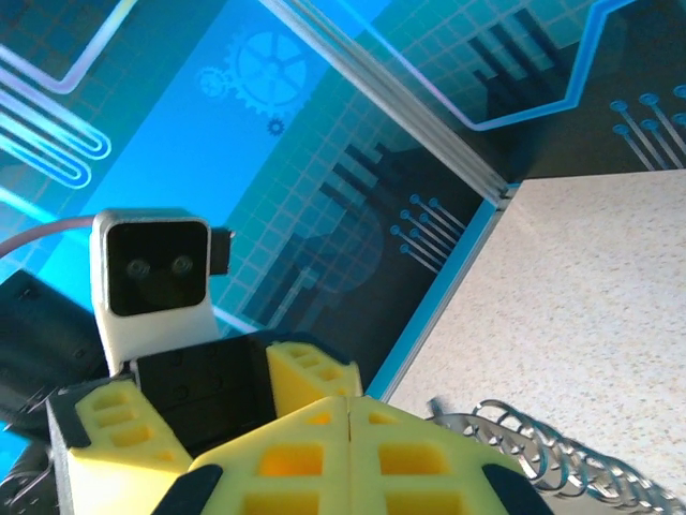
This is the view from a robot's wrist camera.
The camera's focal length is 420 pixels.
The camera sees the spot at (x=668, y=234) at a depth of 50.4 cm.
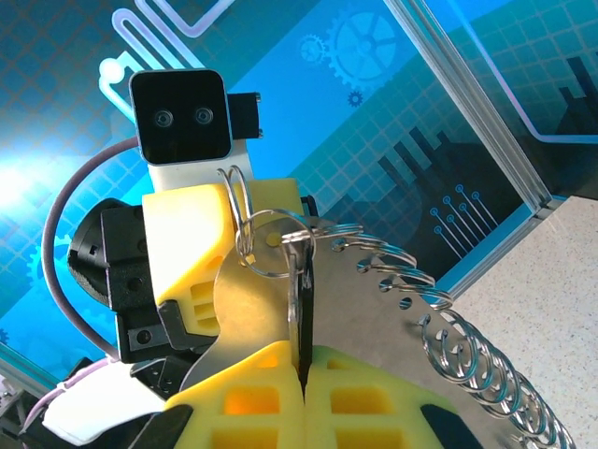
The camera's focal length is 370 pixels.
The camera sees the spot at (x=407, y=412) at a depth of 6.0 cm.
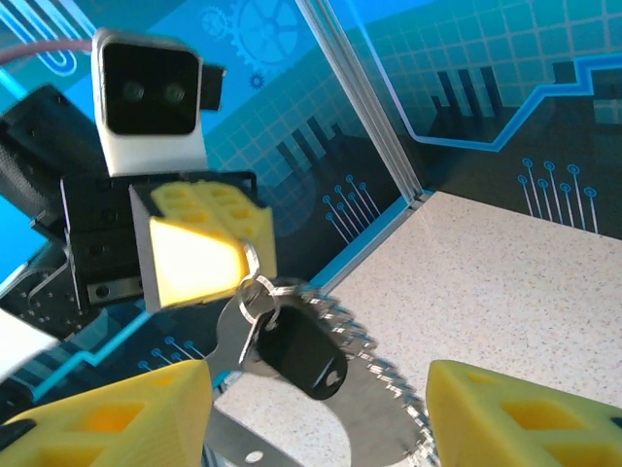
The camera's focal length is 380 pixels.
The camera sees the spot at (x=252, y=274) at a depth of 13.3 cm.
